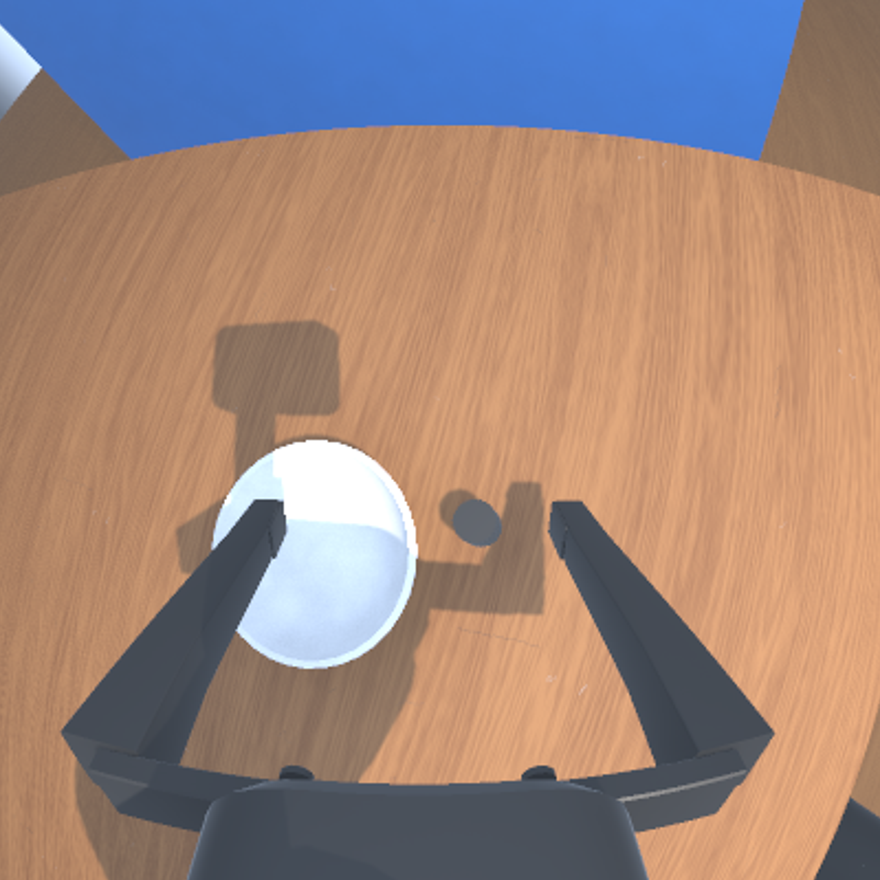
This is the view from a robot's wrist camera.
**What vertical correction in the tool frame aligns the tool tip with the surface at [416, 150]?
(a) up by 145 mm
(b) down by 145 mm**
a

**What vertical correction in the tool frame aligns the tool tip with the bowl at [326, 555]?
(a) down by 38 mm
(b) up by 38 mm**
a

**What vertical correction in the tool frame aligns the tool tip with the cap at [476, 522]?**
down by 11 mm

**What vertical correction in the tool frame aligns the tool tip with the surface at [619, 192]?
(a) down by 119 mm
(b) up by 119 mm**
b

**What vertical correction in the tool frame aligns the tool tip with the surface at [658, 377]?
(a) down by 36 mm
(b) up by 36 mm**
b

**left or right to line up w/ the cap at [476, 522]?
(a) right
(b) left**
a

**In which lateral direction, left or right, does the bowl at [326, 555] sit relative to the gripper?
(a) left
(b) right**
a

**Along the direction of approach, how far does the cap at [476, 522] lie ahead of the tips?
(a) 64 mm
(b) 32 mm
(c) 16 mm**
c

